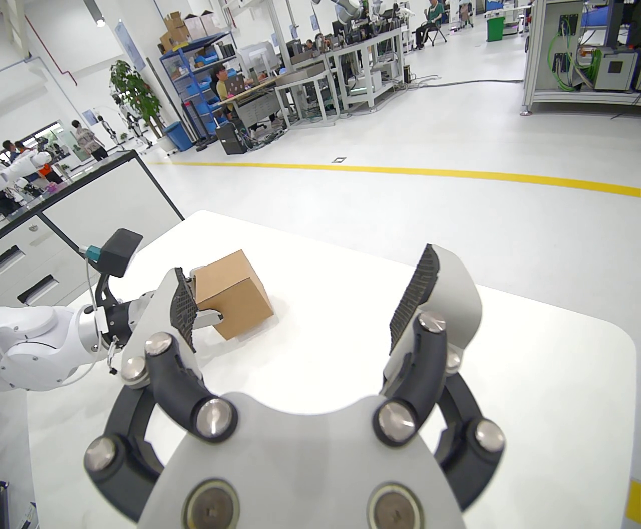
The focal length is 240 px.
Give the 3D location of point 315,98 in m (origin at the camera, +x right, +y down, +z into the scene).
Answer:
(0.056, -2.437, 3.719)

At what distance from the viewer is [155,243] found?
2.437ft

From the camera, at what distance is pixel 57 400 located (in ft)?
1.268

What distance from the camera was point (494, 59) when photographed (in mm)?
3674

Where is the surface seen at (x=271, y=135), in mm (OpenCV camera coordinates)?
(-598, -1742, 3515)

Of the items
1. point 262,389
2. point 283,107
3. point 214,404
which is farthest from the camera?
point 283,107

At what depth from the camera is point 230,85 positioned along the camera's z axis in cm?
322.9

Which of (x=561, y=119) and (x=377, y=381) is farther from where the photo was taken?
(x=561, y=119)

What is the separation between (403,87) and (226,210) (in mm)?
3453

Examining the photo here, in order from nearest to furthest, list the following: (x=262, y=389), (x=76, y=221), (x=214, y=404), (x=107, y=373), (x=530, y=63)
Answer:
1. (x=214, y=404)
2. (x=262, y=389)
3. (x=107, y=373)
4. (x=76, y=221)
5. (x=530, y=63)

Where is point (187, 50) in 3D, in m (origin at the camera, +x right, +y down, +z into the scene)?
(-2.142, -3.516, 3.946)

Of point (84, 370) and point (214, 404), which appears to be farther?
point (84, 370)

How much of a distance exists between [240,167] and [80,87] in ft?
16.276

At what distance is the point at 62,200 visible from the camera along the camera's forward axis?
73.7 cm

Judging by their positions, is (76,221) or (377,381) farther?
(76,221)

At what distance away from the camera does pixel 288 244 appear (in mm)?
544

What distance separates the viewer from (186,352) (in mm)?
76

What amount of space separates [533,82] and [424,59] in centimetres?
397.1

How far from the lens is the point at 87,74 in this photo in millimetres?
4729

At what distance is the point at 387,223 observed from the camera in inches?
58.90

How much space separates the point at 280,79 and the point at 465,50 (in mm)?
4320

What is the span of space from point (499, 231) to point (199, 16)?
18.682ft

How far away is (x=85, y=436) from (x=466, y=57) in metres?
6.477
